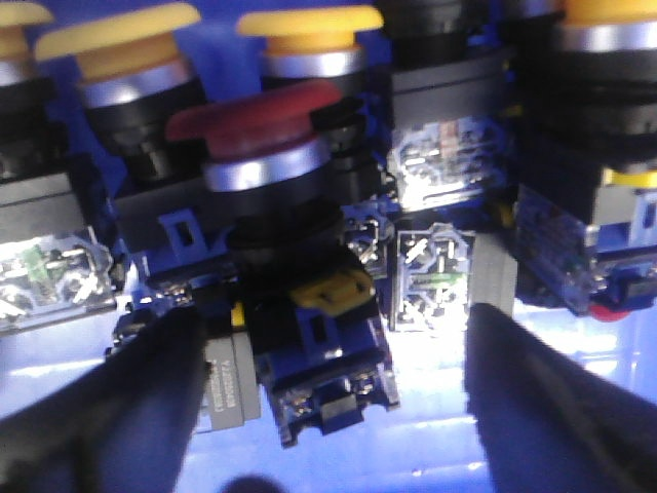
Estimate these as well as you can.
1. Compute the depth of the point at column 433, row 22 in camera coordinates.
The depth is 12.4 centimeters.
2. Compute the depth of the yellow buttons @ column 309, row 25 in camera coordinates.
The depth is 12.0 centimeters.
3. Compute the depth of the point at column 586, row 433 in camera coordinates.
The depth is 6.5 centimeters.
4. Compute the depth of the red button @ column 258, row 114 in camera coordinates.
The depth is 10.3 centimeters.
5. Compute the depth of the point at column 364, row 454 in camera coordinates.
The depth is 20.8 centimeters.
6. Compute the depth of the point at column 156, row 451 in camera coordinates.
The depth is 8.2 centimeters.
